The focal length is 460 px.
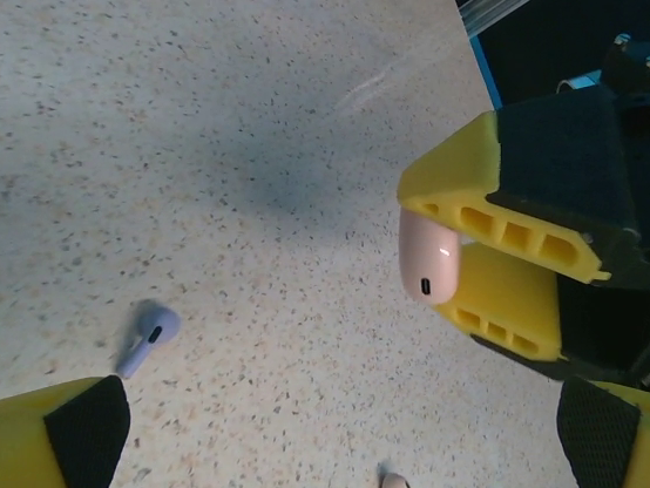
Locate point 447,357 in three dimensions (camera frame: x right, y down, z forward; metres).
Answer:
(0.097, 0.089, 0.359)

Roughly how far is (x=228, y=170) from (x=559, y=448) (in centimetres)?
41.7

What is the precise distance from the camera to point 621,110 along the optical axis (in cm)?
13.0

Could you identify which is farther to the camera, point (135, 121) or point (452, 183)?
point (135, 121)

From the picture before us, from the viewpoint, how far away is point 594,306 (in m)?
0.173

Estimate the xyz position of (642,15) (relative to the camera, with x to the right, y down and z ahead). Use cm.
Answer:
(41.2, -29.6, 57.1)

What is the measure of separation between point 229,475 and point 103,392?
0.465ft

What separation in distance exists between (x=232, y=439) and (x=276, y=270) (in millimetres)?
92

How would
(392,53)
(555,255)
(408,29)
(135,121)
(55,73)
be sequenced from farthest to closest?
(408,29), (392,53), (135,121), (55,73), (555,255)

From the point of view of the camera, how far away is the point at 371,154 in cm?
37.4

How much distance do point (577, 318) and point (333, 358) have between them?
143 millimetres

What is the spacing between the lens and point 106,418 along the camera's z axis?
89 mm

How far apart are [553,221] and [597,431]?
0.182ft

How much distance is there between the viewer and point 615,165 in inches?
4.53

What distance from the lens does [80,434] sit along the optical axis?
0.081 meters

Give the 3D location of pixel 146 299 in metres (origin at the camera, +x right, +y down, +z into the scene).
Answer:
(-0.080, 0.025, 0.206)

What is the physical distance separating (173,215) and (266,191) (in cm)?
6.6

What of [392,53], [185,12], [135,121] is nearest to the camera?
[135,121]

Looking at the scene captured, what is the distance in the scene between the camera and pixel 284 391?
242mm

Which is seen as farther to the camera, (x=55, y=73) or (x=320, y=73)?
(x=320, y=73)

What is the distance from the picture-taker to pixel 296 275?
0.900ft

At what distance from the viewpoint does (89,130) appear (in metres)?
0.212

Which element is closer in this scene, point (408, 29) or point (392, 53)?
point (392, 53)
